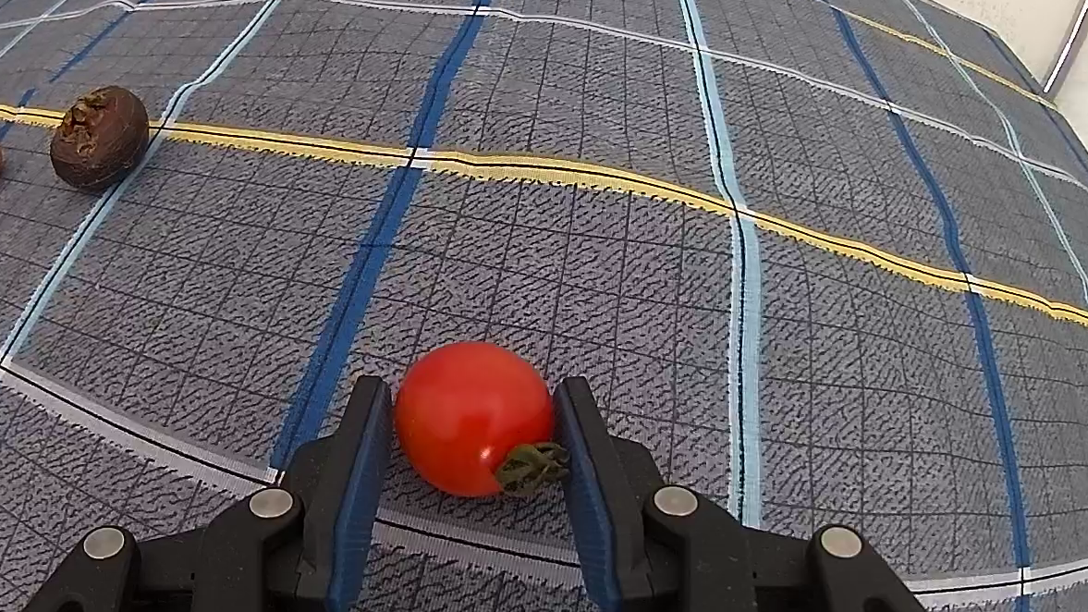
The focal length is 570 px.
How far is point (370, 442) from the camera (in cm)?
9.4
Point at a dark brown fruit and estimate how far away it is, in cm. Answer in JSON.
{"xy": [101, 138], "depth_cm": 16.5}
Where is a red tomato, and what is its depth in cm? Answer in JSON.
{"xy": [470, 400], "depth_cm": 10.2}
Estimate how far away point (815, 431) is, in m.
0.12
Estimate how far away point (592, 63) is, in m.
0.22
